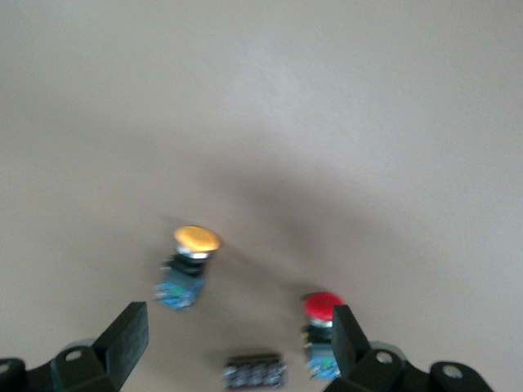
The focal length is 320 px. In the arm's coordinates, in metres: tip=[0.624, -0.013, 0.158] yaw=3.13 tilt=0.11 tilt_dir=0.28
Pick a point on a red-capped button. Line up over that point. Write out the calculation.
Red-capped button: pixel (320, 304)
Going straight down, the gripper lands at: (267, 233)
Offset right in the image ≈ 0.053 m
Offset up in the image ≈ -0.065 m
Image right, in the arm's axes = (cos(yaw), sin(yaw)) = (cos(3.13), sin(3.13)) = (-1.000, 0.012)
Image up, in the arm's axes = (-sin(yaw), cos(yaw)) = (-0.012, -1.000)
Move = offset right × image right + offset up × image up = 0.053 × (-1.000, 0.012) + (-0.065) × (-0.012, -1.000) = (-0.052, 0.066) m
Target = tip + move = (0.624, -0.013) + (-0.052, 0.066) = (0.572, 0.053) m
Distance to move = √((-0.052)² + 0.066²) = 0.084 m
Lined up before the move (within 0.02 m)? 0.084 ≥ 0.02, so no
